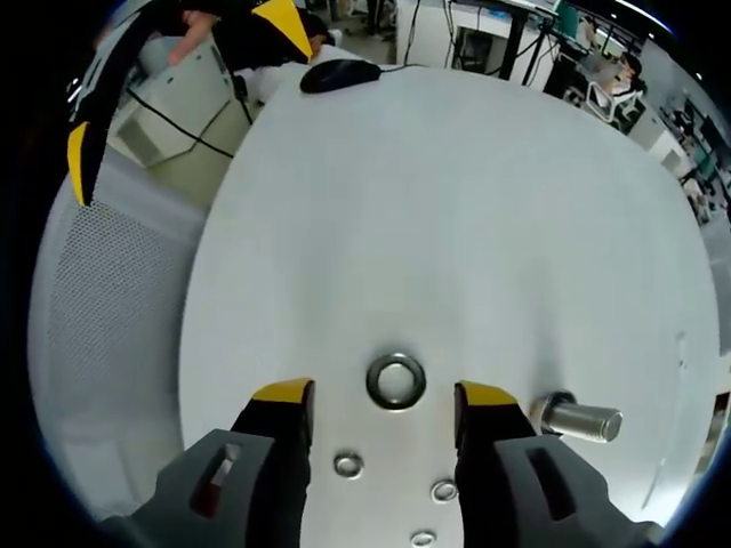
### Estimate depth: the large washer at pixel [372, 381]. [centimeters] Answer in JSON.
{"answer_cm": 13.5}

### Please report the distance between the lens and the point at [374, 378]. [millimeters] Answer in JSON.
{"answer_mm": 136}

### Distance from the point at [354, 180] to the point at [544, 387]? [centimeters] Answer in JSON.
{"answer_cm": 21.2}

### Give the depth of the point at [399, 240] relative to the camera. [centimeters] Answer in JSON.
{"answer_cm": 16.5}

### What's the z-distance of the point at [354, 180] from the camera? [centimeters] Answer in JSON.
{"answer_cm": 18.4}

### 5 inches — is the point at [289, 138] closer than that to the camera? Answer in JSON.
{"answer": false}

